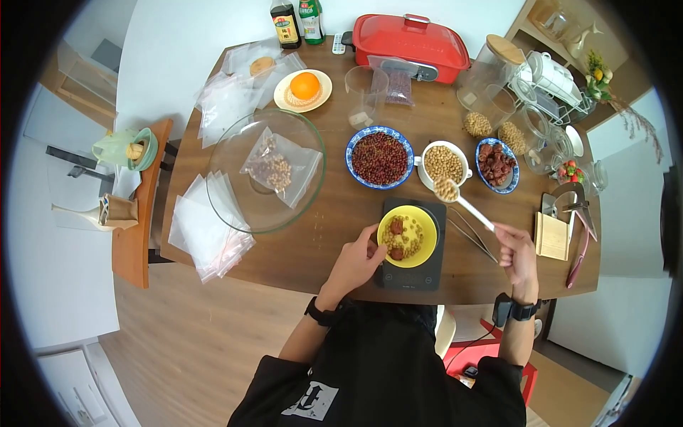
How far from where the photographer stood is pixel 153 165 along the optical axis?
2.593 feet

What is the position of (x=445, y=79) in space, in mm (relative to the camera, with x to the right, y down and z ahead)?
(274, -391, 464)

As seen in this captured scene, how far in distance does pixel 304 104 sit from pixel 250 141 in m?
0.167

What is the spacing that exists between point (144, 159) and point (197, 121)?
574mm

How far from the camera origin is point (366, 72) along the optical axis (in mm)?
467

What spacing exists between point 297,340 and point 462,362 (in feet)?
2.555

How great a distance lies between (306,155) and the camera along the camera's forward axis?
463mm

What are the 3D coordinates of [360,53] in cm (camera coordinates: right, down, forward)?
(4.1, -45.3, 46.2)

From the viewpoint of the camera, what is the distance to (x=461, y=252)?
0.460 m

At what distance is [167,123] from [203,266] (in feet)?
3.299

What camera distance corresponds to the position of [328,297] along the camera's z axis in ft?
1.176

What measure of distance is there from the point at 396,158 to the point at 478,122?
0.900 feet

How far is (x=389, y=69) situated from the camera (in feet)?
1.502

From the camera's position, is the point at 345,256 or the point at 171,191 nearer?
the point at 345,256

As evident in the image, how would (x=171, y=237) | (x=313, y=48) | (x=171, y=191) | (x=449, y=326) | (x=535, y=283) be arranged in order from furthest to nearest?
(x=449, y=326) > (x=313, y=48) > (x=171, y=191) > (x=171, y=237) > (x=535, y=283)

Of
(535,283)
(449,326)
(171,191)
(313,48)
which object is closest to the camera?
(535,283)

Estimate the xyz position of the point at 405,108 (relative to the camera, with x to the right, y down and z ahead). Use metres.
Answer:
(0.154, -0.292, 0.496)

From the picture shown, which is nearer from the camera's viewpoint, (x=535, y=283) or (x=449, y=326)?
(x=535, y=283)

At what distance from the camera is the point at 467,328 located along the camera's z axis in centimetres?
114.5

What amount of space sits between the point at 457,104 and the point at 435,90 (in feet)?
0.238

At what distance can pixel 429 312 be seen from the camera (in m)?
0.522

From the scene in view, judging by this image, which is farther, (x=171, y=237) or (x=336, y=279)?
(x=171, y=237)

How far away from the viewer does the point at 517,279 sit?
0.947 ft
